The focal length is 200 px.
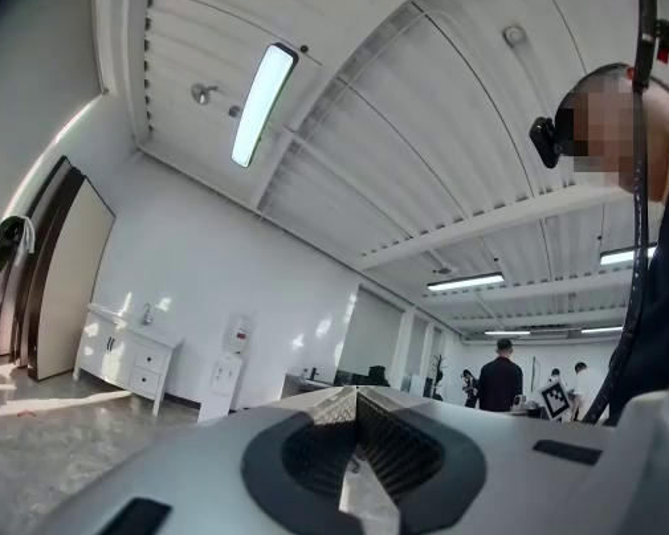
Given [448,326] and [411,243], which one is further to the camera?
[448,326]

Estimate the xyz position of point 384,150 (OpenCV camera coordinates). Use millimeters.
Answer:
(435, -1077, 1683)

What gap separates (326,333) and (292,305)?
0.732m

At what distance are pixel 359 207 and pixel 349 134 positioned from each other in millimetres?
948

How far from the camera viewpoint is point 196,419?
1.663 metres

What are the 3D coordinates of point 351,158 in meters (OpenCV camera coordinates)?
(0.154, -1.081, 1.877)

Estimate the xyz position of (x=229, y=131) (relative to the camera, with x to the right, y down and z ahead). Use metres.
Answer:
(-1.156, -1.506, 1.917)

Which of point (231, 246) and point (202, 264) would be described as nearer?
point (202, 264)

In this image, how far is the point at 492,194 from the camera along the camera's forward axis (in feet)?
5.276

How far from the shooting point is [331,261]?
3.527 meters

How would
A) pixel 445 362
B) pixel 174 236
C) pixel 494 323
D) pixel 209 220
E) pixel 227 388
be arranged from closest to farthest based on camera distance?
1. pixel 227 388
2. pixel 174 236
3. pixel 209 220
4. pixel 494 323
5. pixel 445 362

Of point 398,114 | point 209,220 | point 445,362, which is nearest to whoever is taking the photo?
point 398,114

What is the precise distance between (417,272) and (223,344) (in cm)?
318.1

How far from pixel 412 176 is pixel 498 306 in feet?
11.521

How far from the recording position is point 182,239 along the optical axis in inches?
92.39

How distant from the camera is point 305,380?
7.825ft

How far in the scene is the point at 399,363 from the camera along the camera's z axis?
3.987 m

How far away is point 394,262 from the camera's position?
3.366m

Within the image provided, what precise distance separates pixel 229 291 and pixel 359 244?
80.12 inches

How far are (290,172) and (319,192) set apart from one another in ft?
1.372

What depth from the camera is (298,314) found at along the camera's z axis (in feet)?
9.756

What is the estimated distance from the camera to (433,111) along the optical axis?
1.233 metres

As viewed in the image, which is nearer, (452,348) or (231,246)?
(231,246)
